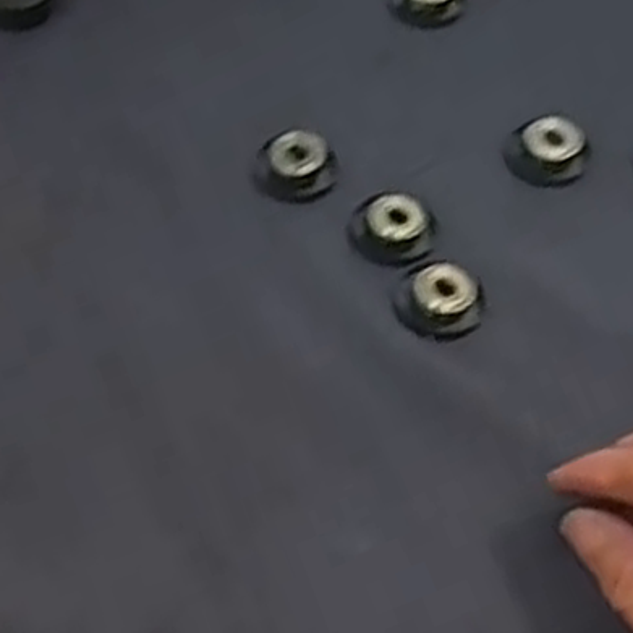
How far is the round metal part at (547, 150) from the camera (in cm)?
47.6
